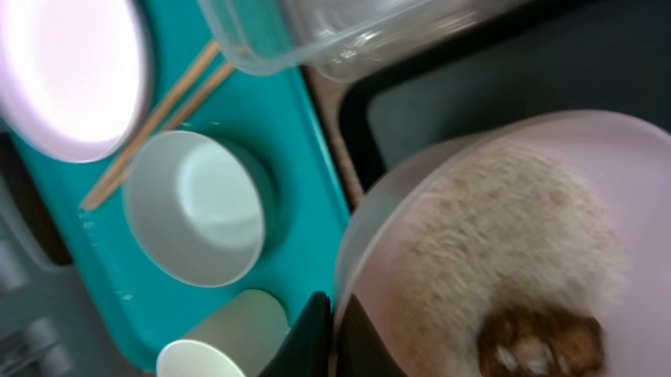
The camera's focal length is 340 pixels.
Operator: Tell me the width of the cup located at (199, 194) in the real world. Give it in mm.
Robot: 117 millimeters or so.
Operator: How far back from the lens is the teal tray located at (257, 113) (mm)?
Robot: Approximately 262 millimeters.
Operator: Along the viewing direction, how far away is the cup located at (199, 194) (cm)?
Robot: Its depth is about 29.3 centimeters.
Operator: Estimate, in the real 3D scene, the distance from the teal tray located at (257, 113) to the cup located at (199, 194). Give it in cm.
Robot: I'd say 9.0 centimeters.
